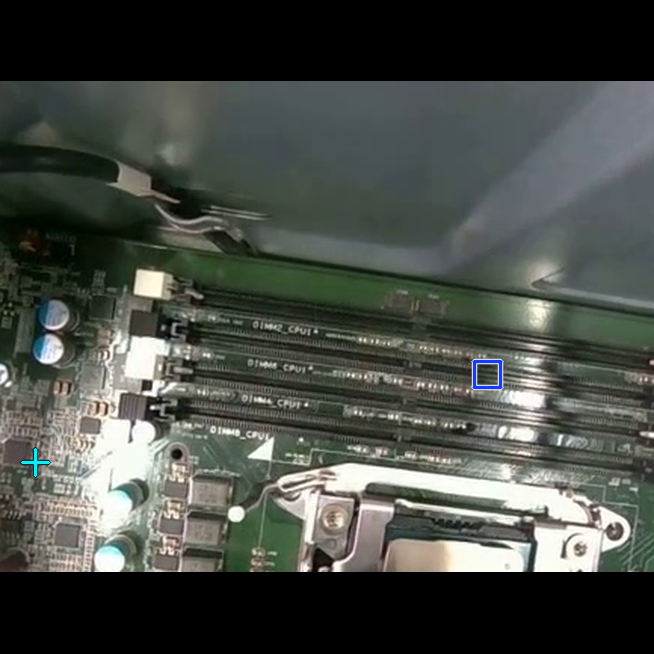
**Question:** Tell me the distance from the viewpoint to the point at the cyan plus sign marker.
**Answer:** about 6.3 inches

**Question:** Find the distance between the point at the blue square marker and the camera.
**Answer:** about 6.6 inches

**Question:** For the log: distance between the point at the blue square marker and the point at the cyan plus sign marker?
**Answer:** about 5.0 inches

